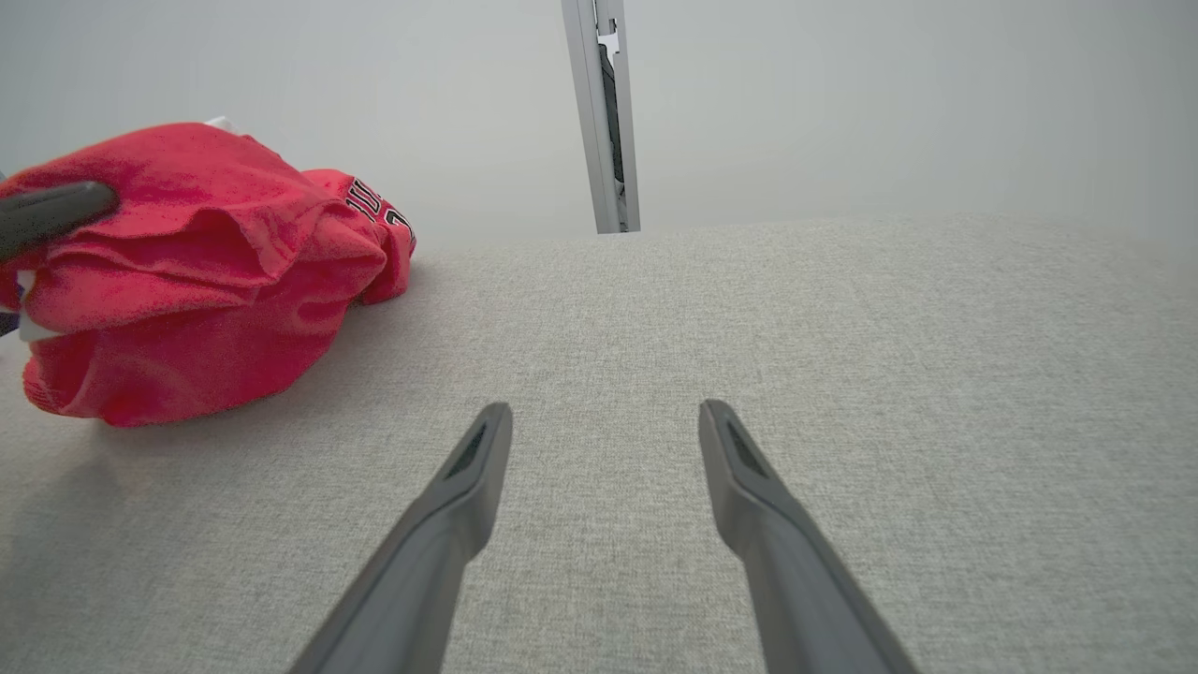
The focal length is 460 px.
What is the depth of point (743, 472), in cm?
8.2
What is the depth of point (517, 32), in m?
0.537
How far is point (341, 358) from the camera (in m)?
0.262
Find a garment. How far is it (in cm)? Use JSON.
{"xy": [193, 293], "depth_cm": 16.3}
